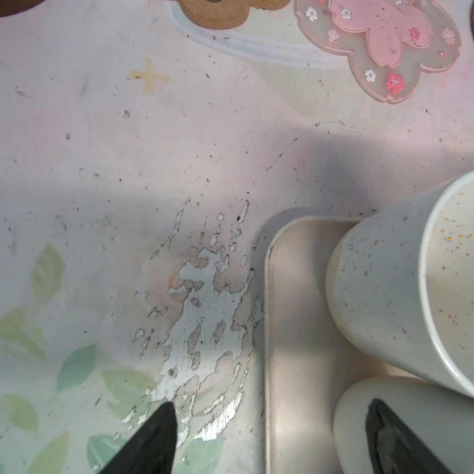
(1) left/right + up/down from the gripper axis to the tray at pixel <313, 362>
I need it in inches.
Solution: It's 1.1 inches right and 2.2 inches down.
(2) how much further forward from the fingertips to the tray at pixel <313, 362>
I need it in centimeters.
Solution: 6.6 centimeters forward.
